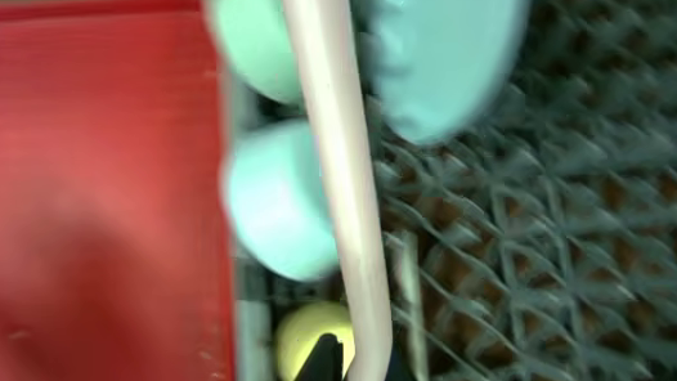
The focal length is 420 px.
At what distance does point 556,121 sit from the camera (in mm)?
389

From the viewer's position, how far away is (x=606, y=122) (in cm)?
38.4

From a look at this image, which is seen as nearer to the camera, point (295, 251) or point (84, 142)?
point (295, 251)

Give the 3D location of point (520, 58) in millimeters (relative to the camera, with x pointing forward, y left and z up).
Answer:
(402, -178, 129)

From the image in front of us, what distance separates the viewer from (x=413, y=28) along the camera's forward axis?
1.152 ft

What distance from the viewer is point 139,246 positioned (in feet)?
1.295

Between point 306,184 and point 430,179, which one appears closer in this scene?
point 306,184

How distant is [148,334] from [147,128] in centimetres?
19.5

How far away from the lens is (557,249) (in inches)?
14.39

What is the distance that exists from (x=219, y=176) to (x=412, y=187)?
0.602 feet

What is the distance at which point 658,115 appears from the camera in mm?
381

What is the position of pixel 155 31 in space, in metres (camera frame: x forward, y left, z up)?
(0.440, 0.188, 0.163)

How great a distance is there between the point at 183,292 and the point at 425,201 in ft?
0.776

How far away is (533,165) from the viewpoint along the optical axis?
0.381 m

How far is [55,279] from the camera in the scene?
0.392 m

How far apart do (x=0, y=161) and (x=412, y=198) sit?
1.314 feet

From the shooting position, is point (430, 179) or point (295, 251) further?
point (430, 179)

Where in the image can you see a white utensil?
(333, 164)
